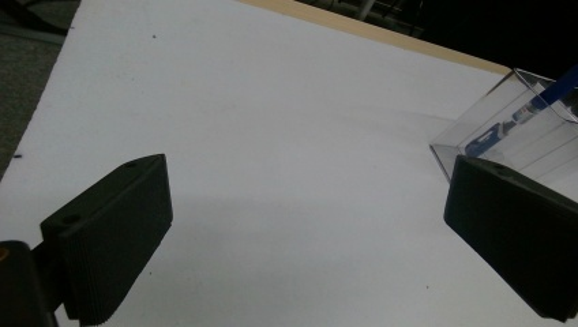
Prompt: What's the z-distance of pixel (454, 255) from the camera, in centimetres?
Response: Approx. 23.8 centimetres

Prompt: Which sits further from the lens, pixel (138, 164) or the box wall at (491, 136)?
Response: The box wall at (491, 136)

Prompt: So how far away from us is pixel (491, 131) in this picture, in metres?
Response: Approx. 0.257 metres

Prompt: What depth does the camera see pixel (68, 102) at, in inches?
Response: Approx. 7.5 inches

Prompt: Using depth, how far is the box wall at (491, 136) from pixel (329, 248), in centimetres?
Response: Approx. 18.0 centimetres

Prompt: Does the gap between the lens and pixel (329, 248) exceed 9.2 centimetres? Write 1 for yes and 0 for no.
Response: 1

